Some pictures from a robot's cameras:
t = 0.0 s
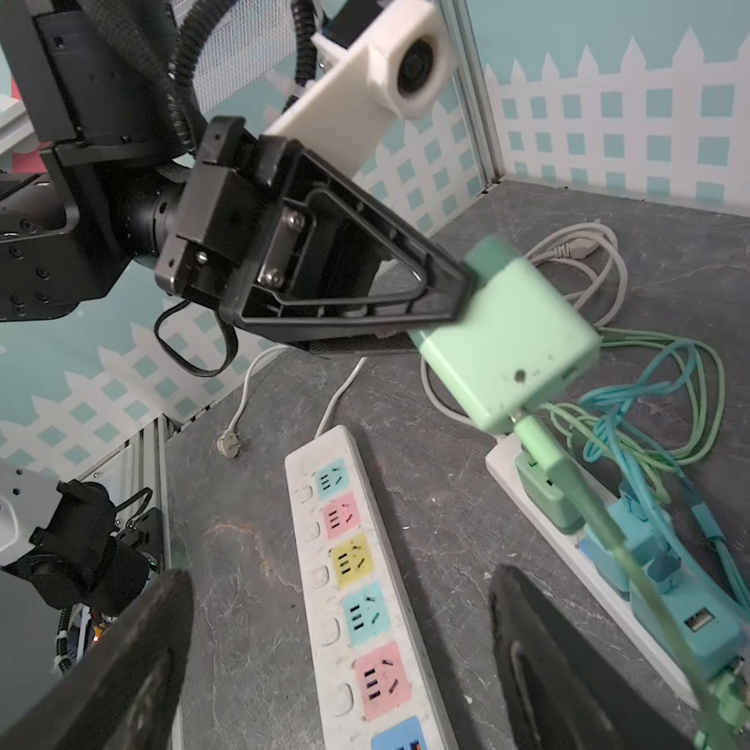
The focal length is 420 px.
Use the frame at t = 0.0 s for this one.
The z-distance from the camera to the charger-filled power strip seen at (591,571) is 26.9cm.
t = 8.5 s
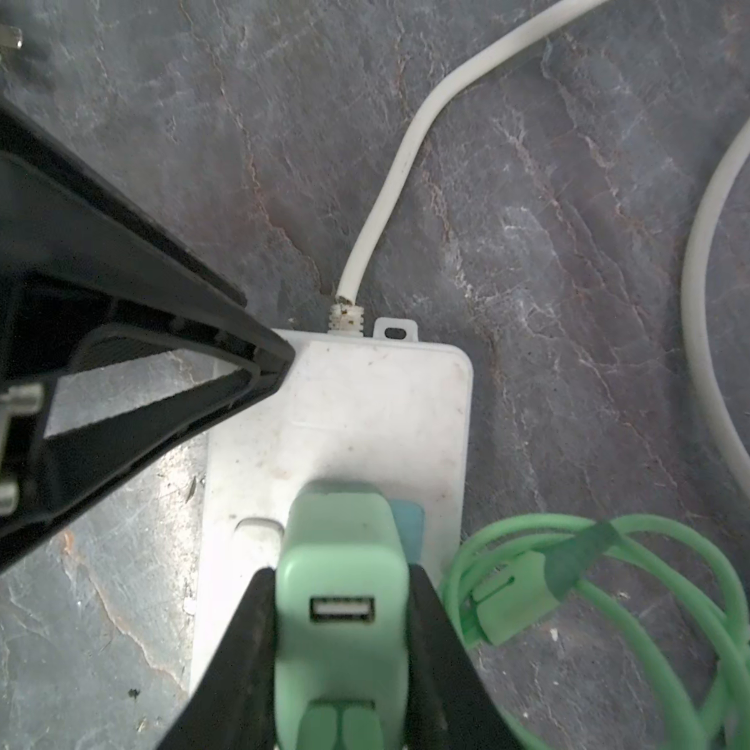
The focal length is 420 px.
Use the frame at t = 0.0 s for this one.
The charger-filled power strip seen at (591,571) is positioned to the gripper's right.
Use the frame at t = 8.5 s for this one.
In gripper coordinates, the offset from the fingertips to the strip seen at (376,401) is 1.2cm to the right, 2.1cm up and 4.3cm forward.
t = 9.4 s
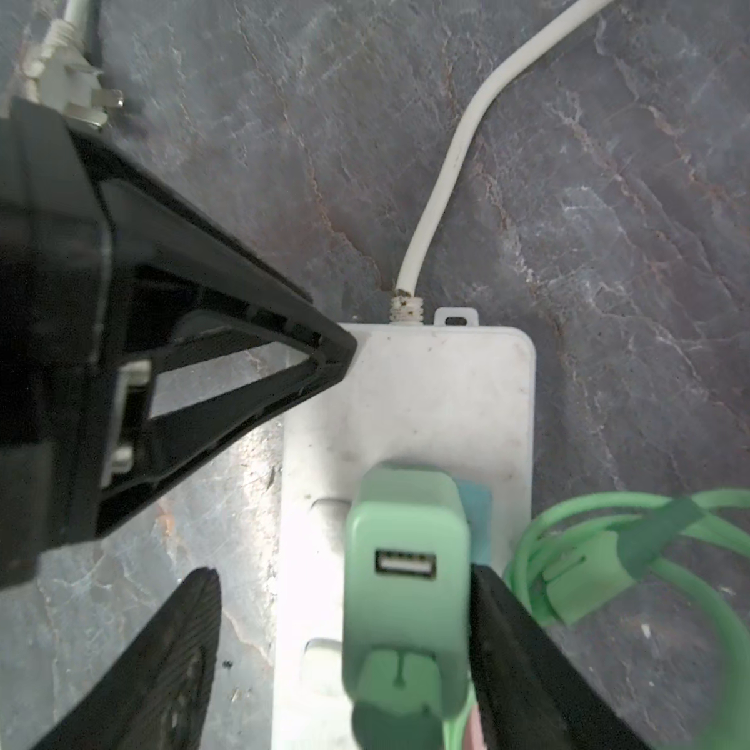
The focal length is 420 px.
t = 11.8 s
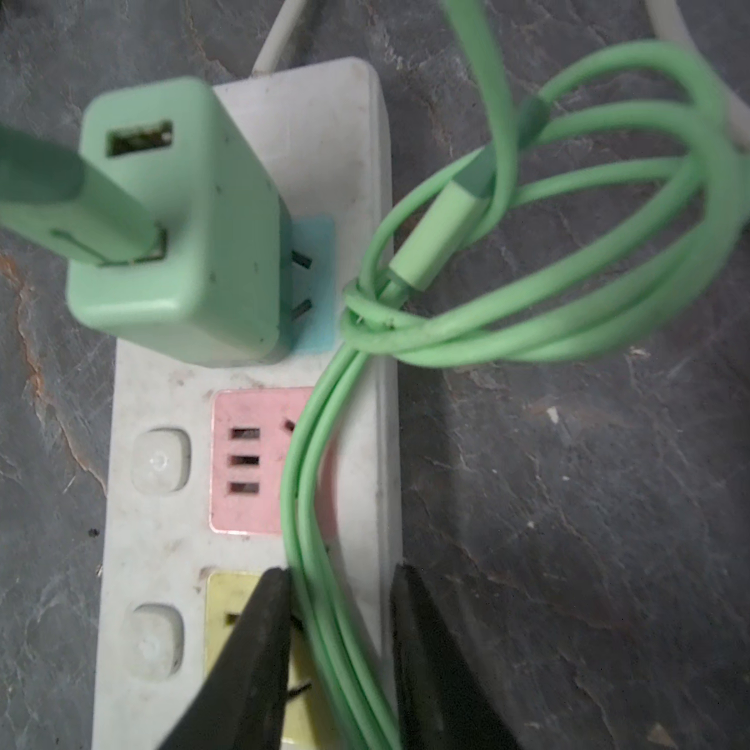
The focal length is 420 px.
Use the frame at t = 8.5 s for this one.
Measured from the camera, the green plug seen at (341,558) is 7.8cm away.
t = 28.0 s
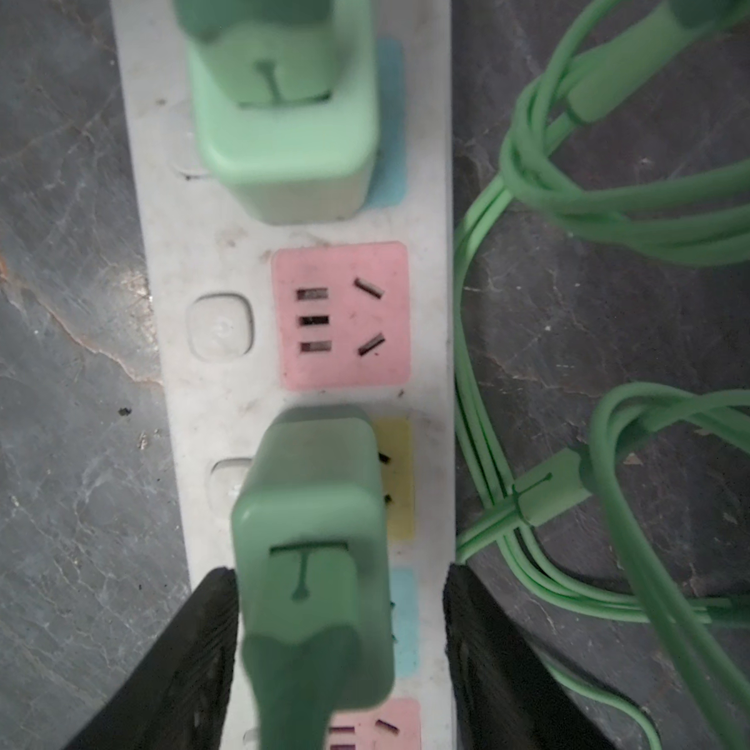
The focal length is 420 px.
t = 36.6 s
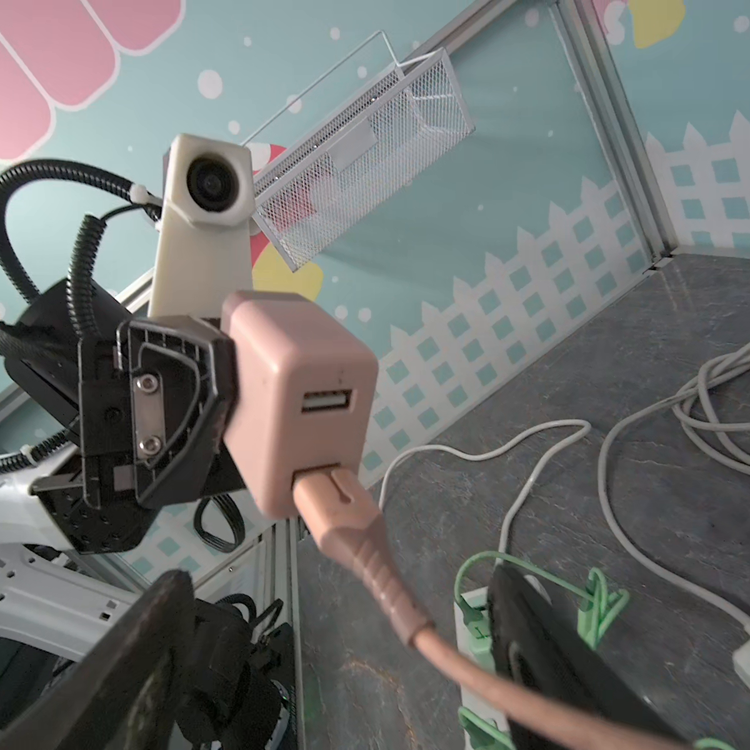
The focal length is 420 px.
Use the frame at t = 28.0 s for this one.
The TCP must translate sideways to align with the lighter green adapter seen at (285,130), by 0.6cm to the left.
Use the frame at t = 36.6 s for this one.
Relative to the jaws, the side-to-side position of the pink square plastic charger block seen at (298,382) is 0.8cm to the left.
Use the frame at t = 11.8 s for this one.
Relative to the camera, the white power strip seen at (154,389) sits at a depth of 11.5cm.
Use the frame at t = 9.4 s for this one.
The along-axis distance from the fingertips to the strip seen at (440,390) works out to 4.9cm.
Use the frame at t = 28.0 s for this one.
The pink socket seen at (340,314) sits 6.2cm from the gripper's fingertips.
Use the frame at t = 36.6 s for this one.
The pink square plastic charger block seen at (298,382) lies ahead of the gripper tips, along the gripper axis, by 1.4cm.
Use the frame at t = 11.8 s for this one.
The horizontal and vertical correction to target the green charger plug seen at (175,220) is 2.5cm to the left and 7.6cm up.
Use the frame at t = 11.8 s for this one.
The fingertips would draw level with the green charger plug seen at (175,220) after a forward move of 0.6cm.
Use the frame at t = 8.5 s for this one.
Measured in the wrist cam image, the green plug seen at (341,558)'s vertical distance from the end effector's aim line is 2.1cm up.
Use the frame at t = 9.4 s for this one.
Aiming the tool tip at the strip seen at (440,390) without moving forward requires 3.1cm to the right and 2.2cm up.
